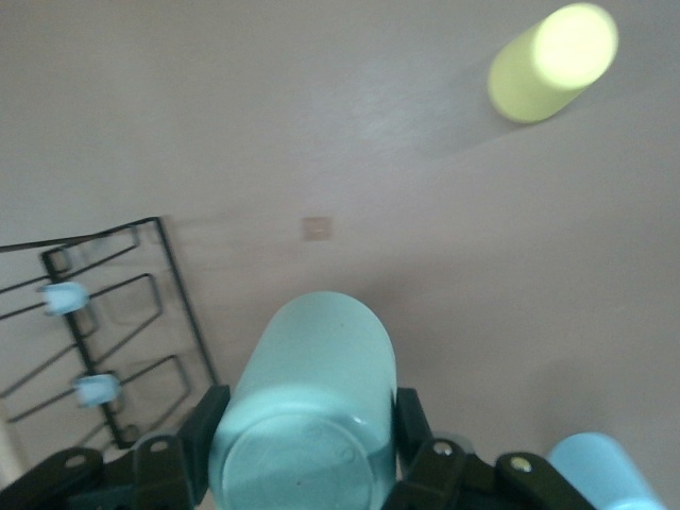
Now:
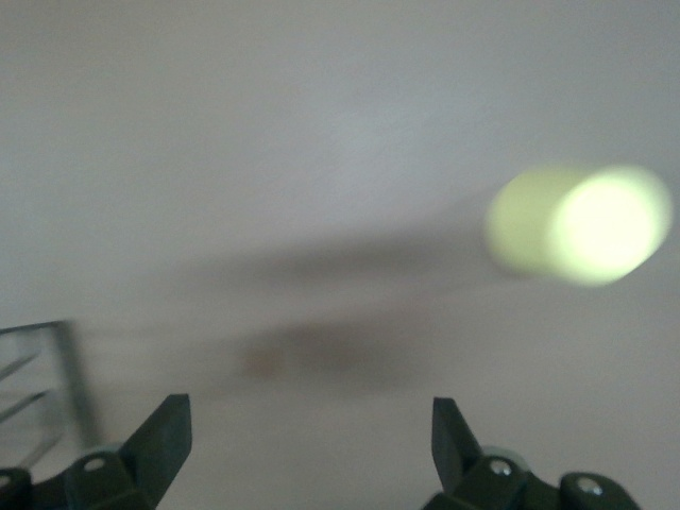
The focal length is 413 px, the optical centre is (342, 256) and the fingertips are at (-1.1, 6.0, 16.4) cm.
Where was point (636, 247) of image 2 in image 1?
[599, 56]
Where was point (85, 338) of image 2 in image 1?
[175, 229]
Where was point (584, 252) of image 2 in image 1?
[560, 66]
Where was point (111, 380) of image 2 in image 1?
[198, 261]
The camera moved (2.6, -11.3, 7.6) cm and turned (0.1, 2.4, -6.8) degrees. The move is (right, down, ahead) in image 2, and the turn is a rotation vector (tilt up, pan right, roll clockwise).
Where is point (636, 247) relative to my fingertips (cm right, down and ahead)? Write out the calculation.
In image 1: (599, 56)
Lens distortion: small
Corrected for the turn = (599, 56) rotated by (-0.1, -2.4, 6.8) degrees = (596, 92)
Parallax in y = 92 - 247 = -155 px
Pixels from centre = 92 - 256 = -164 px
Depth = (focal length × move down - pixels from centre × move ahead) / parallax = (413 × (-11.3) - (-164) × 7.6) / (-155) = (-4666.9 - (-1246.4)) / (-155) = -3420.5 / (-155) = 22.1 cm
Right of the camera ≈ 16.0 cm
Down from the camera ≈ -0.5 cm
Offset = (right, down, depth) - fingertips = (16.0, -0.5, 22.1) - (-1.1, 6.0, 16.4) = (17.1, -6.5, 5.7) cm
Would closing now pinch that exact spot? no
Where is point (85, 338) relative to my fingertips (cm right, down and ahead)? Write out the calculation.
In image 1: (175, 229)
Lens distortion: small
Corrected for the turn = (175, 229) rotated by (-0.1, -2.4, 6.8) degrees = (159, 208)
Parallax in y = 208 - 338 = -130 px
Pixels from centre = 208 - 256 = -48 px
Depth = (focal length × move down - pixels from centre × move ahead) / parallax = (413 × (-11.3) - (-48) × 7.6) / (-130) = (-4666.9 - (-364.8)) / (-130) = -4302.1 / (-130) = 33.1 cm
Right of the camera ≈ -20.9 cm
Down from the camera ≈ 6.6 cm
Offset = (right, down, depth) - fingertips = (-20.9, 6.6, 33.1) - (-1.1, 6.0, 16.4) = (-19.8, 0.6, 16.7) cm
Would closing now pinch that exact spot? no
